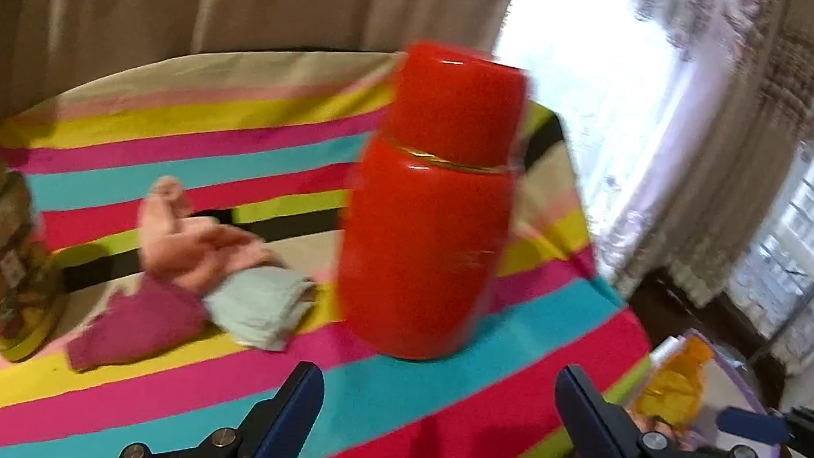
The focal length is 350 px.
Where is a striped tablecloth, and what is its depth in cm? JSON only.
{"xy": [160, 424], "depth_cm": 18.1}
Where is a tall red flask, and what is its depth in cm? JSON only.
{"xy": [427, 219], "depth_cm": 20.4}
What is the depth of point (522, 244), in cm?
44.9
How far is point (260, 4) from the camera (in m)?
0.356
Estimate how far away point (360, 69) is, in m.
0.523
